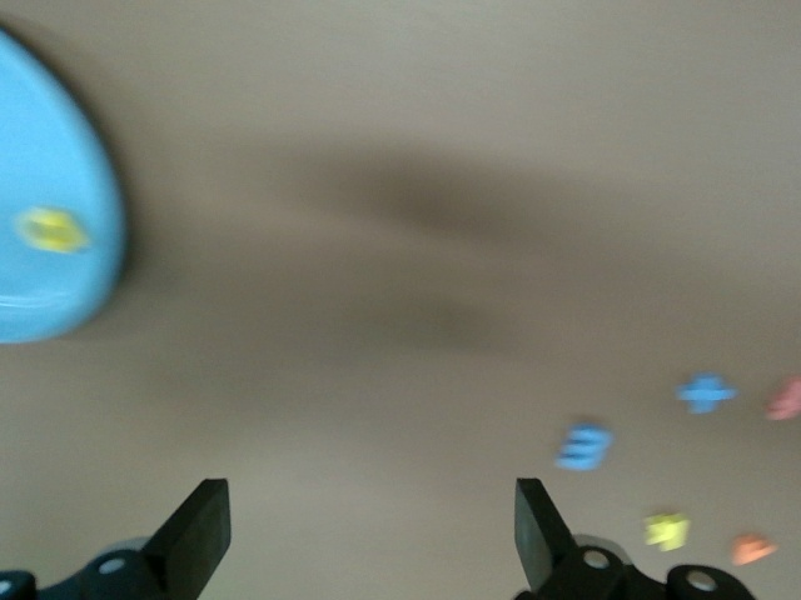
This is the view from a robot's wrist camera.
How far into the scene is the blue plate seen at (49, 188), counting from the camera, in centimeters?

27.9 centimeters.

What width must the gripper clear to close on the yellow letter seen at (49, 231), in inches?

1.0 inches.

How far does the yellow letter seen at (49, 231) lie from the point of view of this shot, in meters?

0.286 meters.

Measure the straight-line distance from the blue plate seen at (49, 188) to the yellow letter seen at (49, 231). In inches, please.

1.0 inches.

